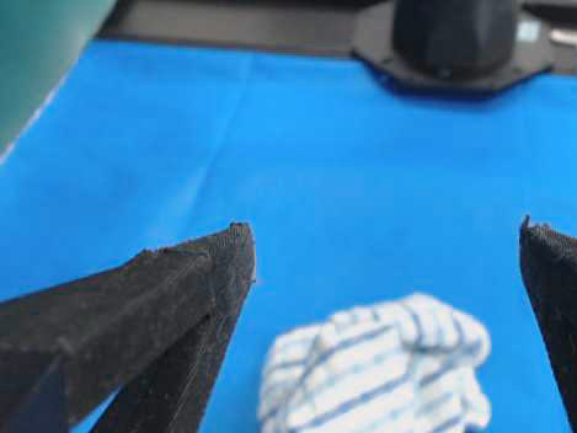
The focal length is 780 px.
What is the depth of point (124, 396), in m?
0.132
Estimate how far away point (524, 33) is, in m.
0.839
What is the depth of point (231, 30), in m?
0.853
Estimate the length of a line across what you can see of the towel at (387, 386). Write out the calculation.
Real size ≈ 12.7 cm
Edges: (261, 386), (480, 386)
Apparent size = 480 - 261 = 219 px
